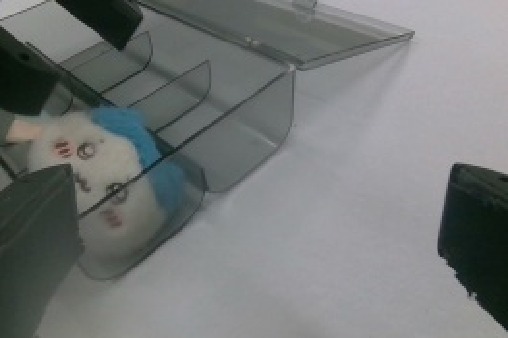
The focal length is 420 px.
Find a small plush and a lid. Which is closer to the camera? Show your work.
Small plush: pixel (97, 140), depth ~ 16.7 cm
Lid: pixel (308, 33), depth ~ 29.0 cm
Depths: 16.7 < 29.0
Answer: small plush
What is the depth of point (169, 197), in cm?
16.8
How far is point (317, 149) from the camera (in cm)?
21.1
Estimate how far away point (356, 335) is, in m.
0.145
